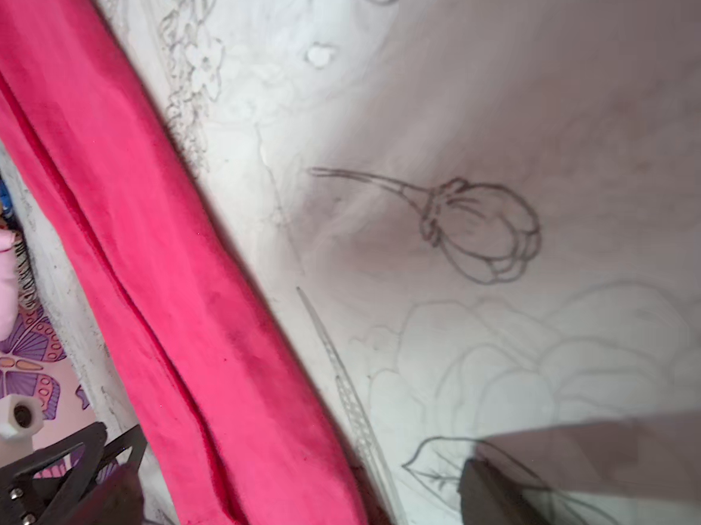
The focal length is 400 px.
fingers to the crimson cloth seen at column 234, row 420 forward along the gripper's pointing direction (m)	0.067
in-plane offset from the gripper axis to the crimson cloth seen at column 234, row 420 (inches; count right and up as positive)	-1.2, -2.0
